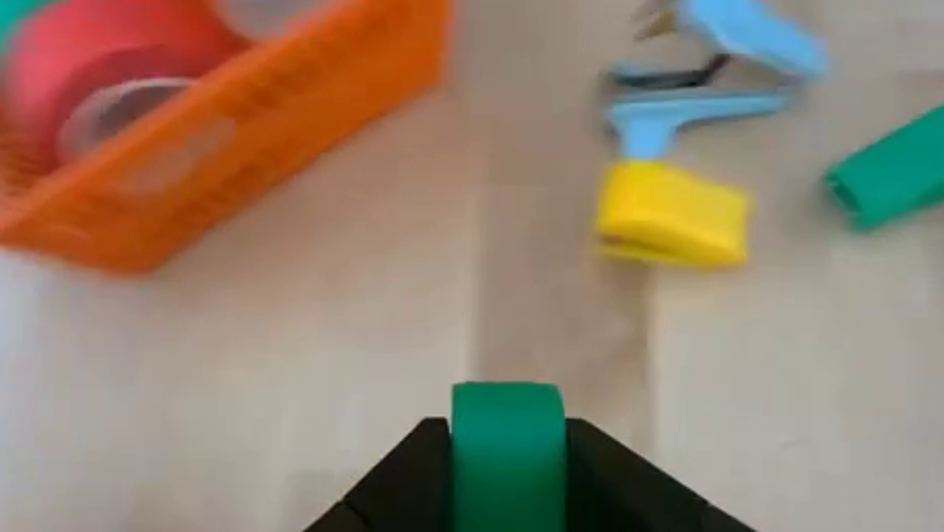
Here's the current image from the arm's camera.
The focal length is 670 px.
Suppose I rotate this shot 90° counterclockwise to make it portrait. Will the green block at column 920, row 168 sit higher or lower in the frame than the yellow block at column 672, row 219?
higher
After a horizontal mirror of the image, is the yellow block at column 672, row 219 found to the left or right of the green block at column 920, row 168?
right
